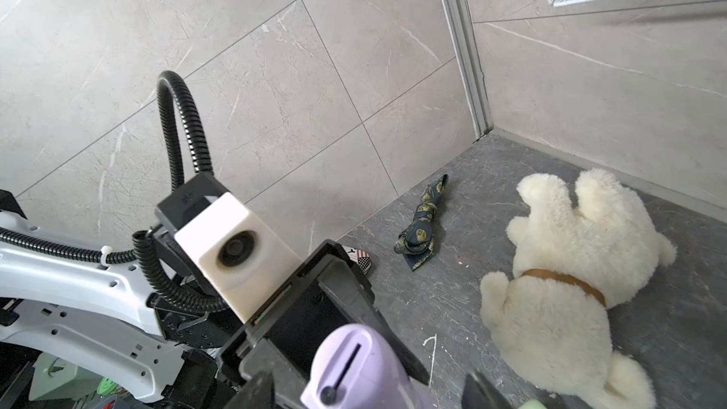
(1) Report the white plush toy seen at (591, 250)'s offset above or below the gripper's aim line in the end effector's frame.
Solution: In the gripper frame, the vertical correction needed to align with the white plush toy seen at (591, 250) is 7.8cm down.
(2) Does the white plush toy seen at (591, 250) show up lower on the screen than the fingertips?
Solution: No.
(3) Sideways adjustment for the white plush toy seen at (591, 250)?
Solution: For the white plush toy seen at (591, 250): 23.4cm to the right.
